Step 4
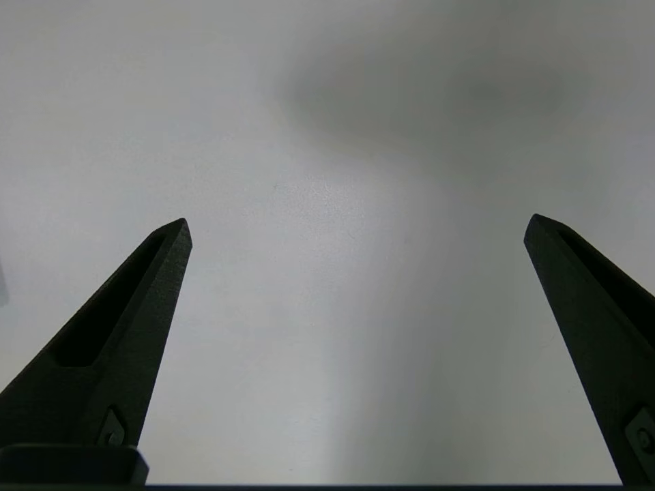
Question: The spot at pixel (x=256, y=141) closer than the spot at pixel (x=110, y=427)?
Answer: No.

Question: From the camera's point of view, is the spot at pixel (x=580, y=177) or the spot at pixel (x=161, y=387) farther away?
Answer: spot at pixel (x=161, y=387)

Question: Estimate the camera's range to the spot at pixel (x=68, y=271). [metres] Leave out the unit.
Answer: 0.249

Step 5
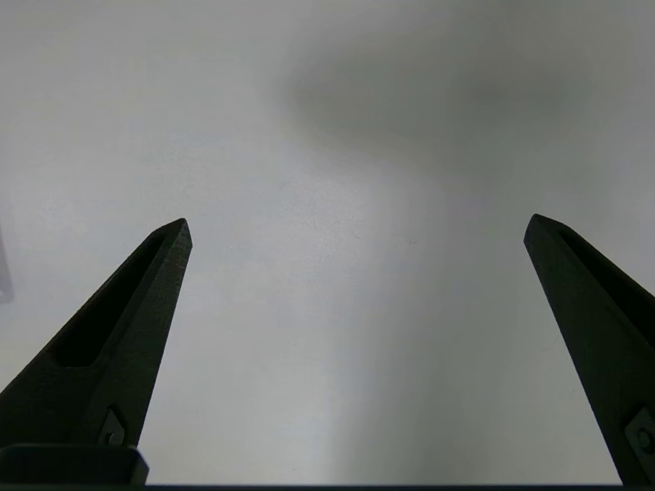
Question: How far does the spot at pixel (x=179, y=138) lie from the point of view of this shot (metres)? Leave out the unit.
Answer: 0.221

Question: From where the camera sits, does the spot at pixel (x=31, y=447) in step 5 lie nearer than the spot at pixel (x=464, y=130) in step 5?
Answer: Yes.

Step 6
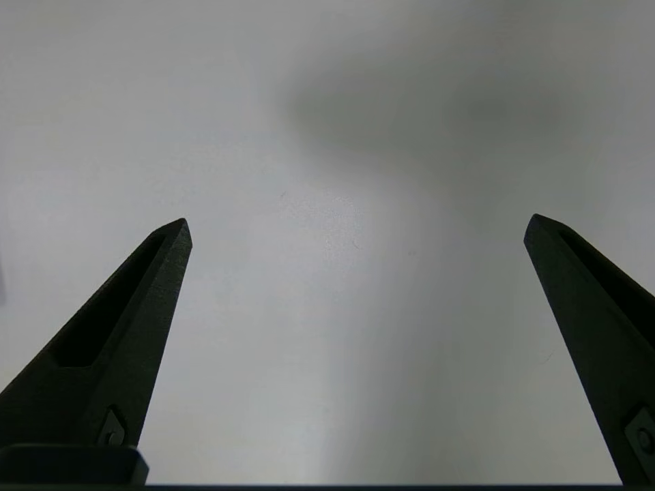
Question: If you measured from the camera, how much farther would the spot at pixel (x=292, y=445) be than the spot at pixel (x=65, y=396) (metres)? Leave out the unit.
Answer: 0.197

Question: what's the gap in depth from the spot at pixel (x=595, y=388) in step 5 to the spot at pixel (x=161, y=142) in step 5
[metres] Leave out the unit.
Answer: 0.129

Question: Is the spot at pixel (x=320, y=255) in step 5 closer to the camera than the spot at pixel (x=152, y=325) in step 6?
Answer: No.

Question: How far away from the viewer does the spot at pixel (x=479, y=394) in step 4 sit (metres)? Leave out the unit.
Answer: 0.249

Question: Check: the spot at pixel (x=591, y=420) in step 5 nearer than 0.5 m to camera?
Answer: Yes.

